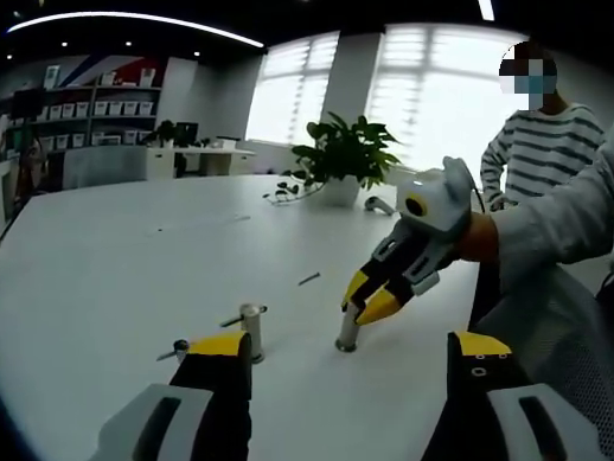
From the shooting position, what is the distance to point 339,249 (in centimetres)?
55.9

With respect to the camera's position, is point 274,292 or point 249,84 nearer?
point 274,292

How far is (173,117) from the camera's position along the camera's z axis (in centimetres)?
427.3

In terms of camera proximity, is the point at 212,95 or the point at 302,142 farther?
the point at 212,95

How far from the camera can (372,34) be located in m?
2.33

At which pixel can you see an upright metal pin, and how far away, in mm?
[346,339], 264 mm

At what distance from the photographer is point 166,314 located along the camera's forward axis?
10.67 inches

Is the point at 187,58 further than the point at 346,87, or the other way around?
the point at 187,58

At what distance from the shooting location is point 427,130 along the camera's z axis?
2.21m

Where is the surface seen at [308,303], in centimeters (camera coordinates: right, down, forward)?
(0.1, 10.5, 35.0)

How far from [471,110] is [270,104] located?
119.47 inches

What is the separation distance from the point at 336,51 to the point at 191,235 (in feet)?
10.91

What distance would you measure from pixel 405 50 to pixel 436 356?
121.44 inches

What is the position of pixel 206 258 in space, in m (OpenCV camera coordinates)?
(-0.183, 0.051, 0.427)

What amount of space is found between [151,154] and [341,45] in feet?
8.94

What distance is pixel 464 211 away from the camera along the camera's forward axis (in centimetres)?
22.3

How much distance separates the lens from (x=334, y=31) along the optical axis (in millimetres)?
2684

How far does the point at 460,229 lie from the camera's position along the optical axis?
0.23 m
